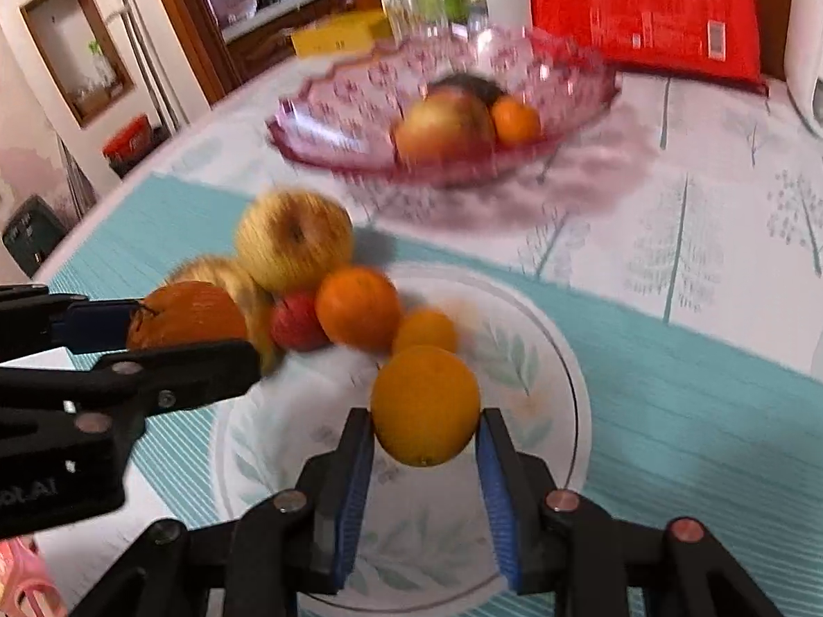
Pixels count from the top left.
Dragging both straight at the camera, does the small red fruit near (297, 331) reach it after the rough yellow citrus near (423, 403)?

Yes

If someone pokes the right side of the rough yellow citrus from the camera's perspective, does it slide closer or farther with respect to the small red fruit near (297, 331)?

Closer

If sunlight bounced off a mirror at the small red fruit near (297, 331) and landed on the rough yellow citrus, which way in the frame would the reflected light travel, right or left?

Right

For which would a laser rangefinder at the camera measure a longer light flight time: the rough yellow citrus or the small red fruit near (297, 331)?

The small red fruit

